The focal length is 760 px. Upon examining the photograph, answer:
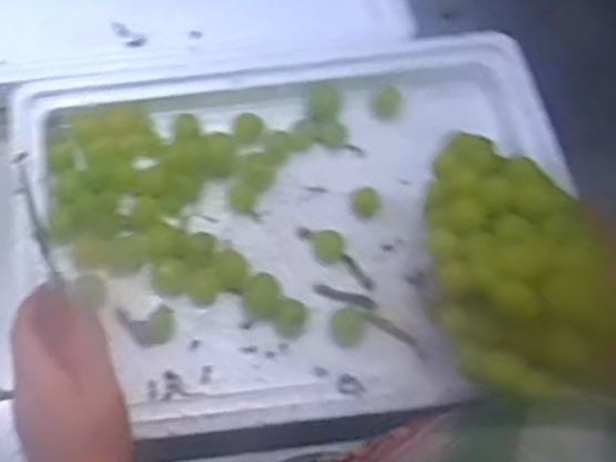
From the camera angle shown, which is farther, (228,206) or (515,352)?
(228,206)

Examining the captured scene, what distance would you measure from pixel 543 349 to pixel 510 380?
0.098 feet

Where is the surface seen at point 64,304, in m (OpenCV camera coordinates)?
(-0.155, 0.048, 0.477)

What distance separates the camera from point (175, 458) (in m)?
0.575

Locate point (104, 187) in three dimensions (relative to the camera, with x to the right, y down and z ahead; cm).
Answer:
(-16.4, -3.4, 59.8)

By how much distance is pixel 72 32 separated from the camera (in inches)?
26.47

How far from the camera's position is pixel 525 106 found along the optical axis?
675 millimetres

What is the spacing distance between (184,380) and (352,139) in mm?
244

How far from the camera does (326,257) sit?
0.626m

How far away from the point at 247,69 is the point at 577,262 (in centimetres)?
30.8

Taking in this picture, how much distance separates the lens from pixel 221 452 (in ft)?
1.891

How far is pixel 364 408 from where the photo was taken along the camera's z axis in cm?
56.5

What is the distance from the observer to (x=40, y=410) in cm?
46.9

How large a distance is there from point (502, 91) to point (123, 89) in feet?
1.060

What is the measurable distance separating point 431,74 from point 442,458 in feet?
1.281

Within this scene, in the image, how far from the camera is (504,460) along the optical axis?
1.122 ft

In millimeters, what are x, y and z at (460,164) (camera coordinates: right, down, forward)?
(102, -48, 552)

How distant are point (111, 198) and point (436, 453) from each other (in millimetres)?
345

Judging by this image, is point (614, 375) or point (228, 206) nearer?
point (614, 375)

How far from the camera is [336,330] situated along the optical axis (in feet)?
1.998

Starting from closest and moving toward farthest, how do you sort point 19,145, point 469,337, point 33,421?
point 33,421 → point 469,337 → point 19,145

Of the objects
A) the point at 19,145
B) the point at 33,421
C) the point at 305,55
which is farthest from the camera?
the point at 305,55

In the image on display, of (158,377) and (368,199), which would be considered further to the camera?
(368,199)
